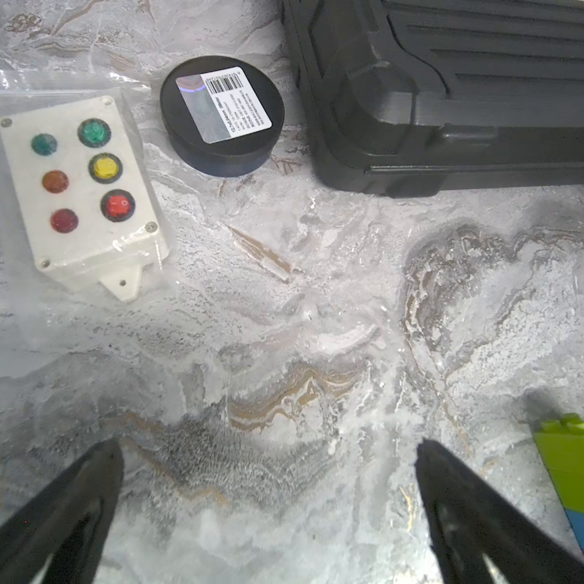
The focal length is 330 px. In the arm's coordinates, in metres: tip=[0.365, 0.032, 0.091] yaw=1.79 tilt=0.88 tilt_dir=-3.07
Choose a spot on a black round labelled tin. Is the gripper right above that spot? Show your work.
Black round labelled tin: pixel (212, 98)
Spot straight below the gripper: (241, 444)
Gap right in the image ≈ -0.027 m
Gap up in the image ≈ 0.197 m
Image right, in the arm's axes = (cos(yaw), sin(yaw)) = (cos(1.79), sin(1.79)) = (-0.217, 0.976)
Image up, in the arm's axes = (-sin(yaw), cos(yaw)) = (-0.976, -0.217)
Move = gap right * image right + gap up * image up = -0.027 * (-0.217, 0.976) + 0.197 * (-0.976, -0.217) = (-0.186, -0.069) m
New position = tip + move = (0.365, 0.032) + (-0.186, -0.069) = (0.179, -0.037) m
Distance to move = sqrt((-0.186)^2 + (-0.069)^2) = 0.198 m
Lined up (within 0.02 m)? 0.198 >= 0.02, so no
